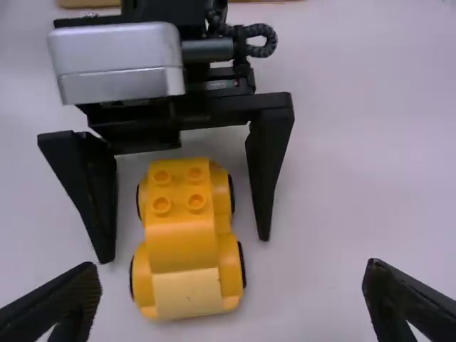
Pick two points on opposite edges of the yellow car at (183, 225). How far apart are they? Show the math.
Actual size: about 8.0 cm
Opposite edges: (179, 159), (190, 317)
Apparent size = sqrt((190 - 179)^2 + (317 - 159)^2) = 158 px
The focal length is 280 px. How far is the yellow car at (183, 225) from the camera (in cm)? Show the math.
Depth = focal length * actual size / apparent size = 280 * 8.0 / 158 = 14.2 cm
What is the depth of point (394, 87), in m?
0.279
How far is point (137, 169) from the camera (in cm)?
21.9
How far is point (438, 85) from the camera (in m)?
0.282
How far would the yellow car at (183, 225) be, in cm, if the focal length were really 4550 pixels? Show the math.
Depth = focal length * actual size / apparent size = 4550 * 8.0 / 158 = 230.4 cm
